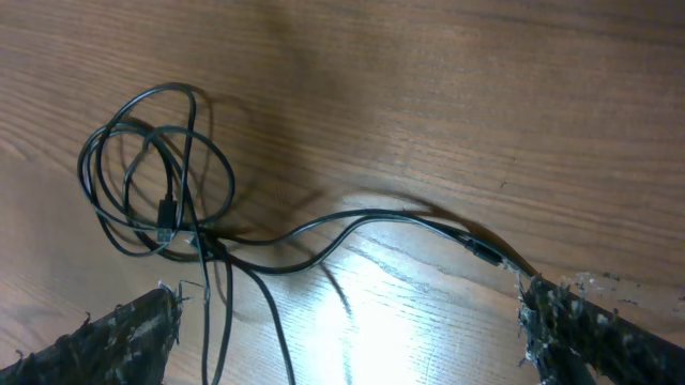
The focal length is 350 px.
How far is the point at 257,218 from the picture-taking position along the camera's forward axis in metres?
0.30

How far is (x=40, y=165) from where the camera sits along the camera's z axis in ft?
1.27

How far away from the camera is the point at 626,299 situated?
0.22 metres

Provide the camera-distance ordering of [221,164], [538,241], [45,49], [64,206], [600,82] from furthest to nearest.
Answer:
[64,206] → [45,49] → [221,164] → [538,241] → [600,82]

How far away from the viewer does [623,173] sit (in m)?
0.21

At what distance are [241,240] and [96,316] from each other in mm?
236

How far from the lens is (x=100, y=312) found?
1.306 feet

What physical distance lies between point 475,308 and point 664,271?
11.5 centimetres

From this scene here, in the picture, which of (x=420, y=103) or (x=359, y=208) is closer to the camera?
(x=420, y=103)

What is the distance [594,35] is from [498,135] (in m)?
0.08

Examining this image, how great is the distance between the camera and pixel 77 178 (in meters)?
0.37

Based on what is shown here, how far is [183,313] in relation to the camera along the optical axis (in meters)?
0.35

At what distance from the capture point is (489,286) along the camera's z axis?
24.9 cm

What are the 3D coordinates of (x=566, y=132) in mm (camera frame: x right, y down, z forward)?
(143, -37, 217)

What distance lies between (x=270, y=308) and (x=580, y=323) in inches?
11.21

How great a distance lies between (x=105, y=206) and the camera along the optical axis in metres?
0.36

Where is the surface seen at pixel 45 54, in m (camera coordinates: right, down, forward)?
(-0.303, -0.141, 0.354)

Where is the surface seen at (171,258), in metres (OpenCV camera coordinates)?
(-0.167, 0.067, 0.346)

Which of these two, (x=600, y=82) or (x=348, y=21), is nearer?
(x=600, y=82)

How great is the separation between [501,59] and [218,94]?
0.22 metres

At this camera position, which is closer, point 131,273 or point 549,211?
point 549,211

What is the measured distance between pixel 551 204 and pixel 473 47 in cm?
11.5

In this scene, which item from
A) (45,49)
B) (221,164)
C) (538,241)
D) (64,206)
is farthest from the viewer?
(64,206)
